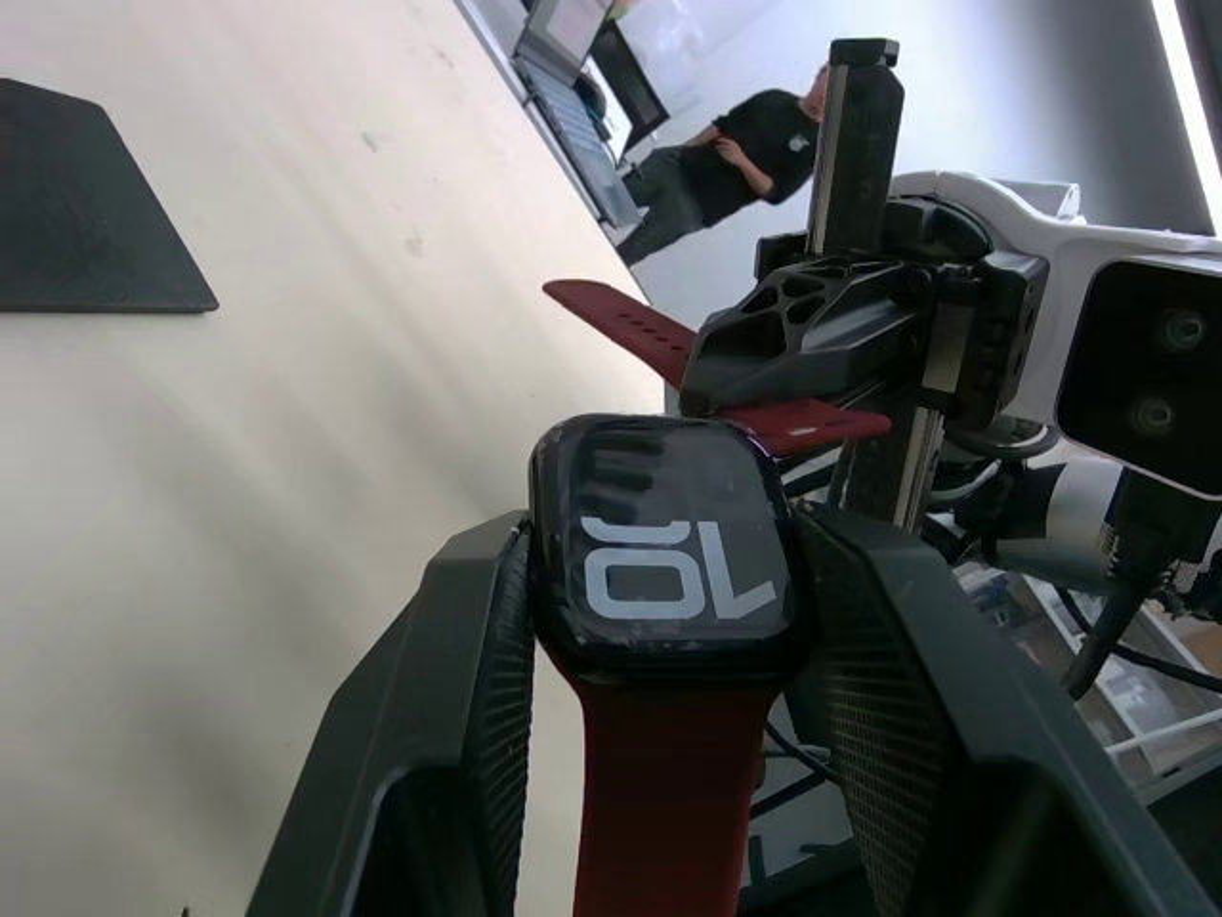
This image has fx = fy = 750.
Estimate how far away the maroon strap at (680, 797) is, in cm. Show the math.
True size ≈ 2.0 cm
Edges: (585, 797), (749, 797)
Size in pixels = 749 − 585 = 164 px
Distance = focal length × true size / size in pixels = 750 × 2.0 / 164 = 9.1 cm
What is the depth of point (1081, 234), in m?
0.143
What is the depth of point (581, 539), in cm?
9.0
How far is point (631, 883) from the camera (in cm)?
9.0
